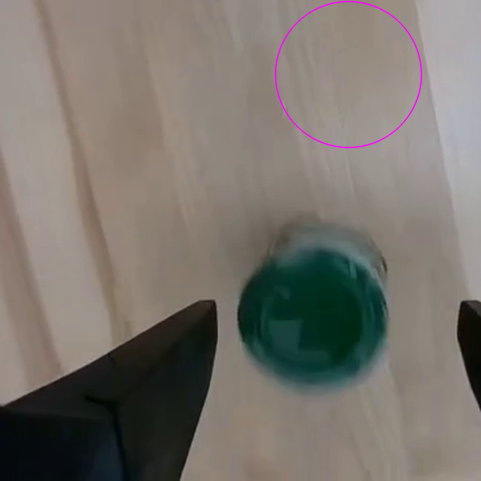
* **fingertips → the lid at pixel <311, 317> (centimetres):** 1.7
